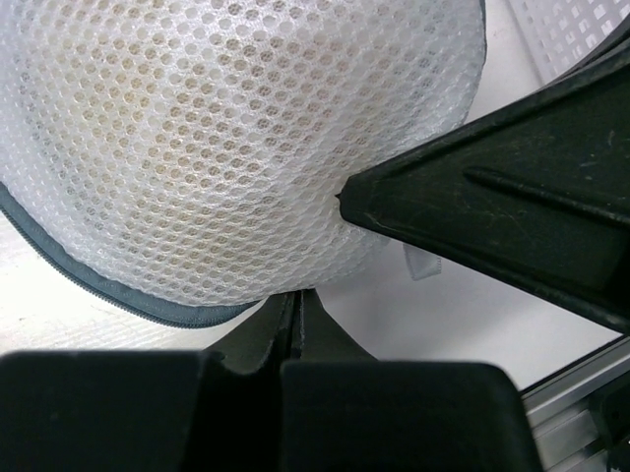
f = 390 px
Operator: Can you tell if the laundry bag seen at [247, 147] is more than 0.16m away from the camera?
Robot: No
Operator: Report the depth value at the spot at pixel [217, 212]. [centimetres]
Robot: 10.9cm
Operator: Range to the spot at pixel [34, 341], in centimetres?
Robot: 21.4cm
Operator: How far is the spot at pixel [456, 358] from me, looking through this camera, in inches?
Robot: 10.3in
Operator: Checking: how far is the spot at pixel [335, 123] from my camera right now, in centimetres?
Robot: 10.4cm
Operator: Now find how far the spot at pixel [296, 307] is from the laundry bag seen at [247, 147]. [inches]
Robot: 1.8in
